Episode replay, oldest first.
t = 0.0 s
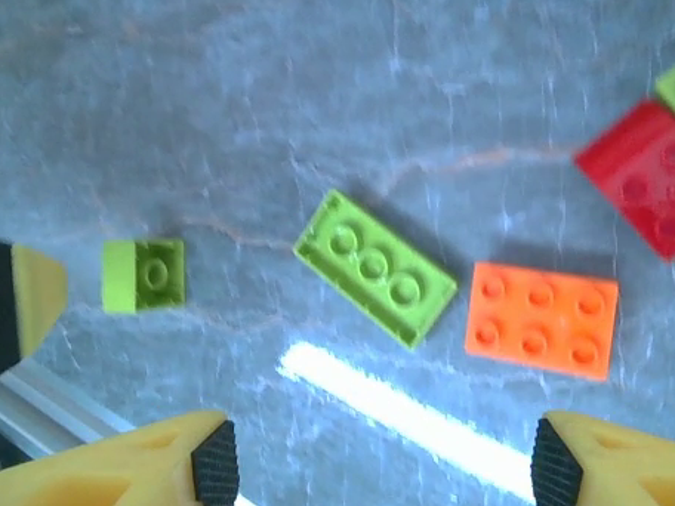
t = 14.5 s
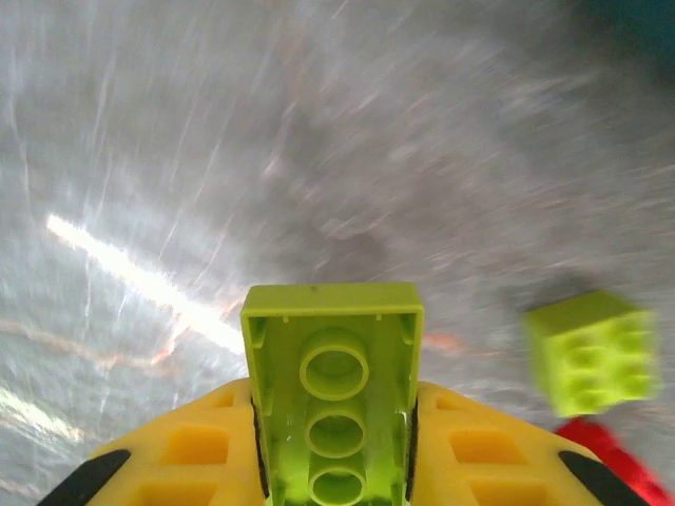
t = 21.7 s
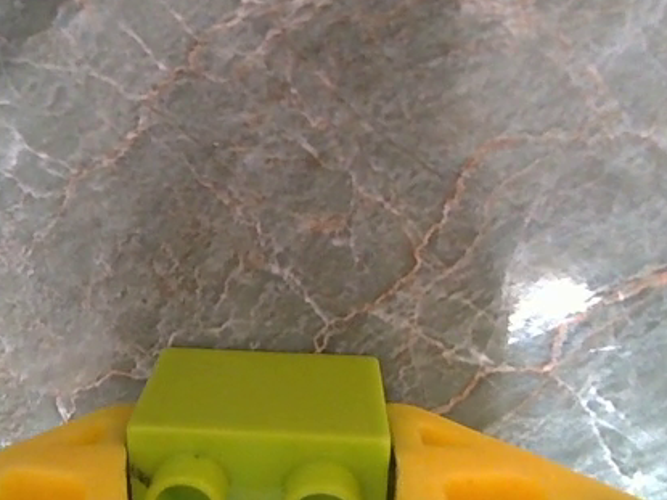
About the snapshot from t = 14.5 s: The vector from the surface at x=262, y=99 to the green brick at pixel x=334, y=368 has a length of 8.0 centimetres.
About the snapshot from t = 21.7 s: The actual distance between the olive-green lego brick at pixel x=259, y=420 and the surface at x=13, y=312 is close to 4.3 centimetres.
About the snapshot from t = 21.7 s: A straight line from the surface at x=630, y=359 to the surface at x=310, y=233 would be 4.8 centimetres long.
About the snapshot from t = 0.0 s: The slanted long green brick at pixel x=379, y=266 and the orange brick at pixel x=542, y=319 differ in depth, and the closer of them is the orange brick.
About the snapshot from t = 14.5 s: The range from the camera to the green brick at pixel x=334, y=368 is 8.0 centimetres.
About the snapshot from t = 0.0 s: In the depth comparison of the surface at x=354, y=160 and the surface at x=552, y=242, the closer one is the surface at x=552, y=242.
